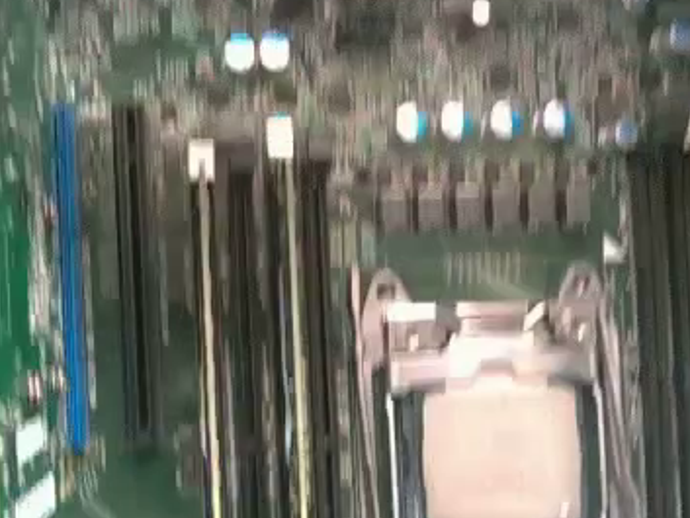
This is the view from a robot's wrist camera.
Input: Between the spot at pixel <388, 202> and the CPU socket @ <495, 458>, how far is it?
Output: 7.6 cm
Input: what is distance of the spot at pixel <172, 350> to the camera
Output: 20.6 cm
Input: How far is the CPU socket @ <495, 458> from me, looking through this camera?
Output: 21.3 cm
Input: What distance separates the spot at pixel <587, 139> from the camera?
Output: 23.1 cm
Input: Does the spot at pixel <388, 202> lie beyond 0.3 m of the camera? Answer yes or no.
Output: no
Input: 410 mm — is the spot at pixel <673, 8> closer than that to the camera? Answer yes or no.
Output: yes
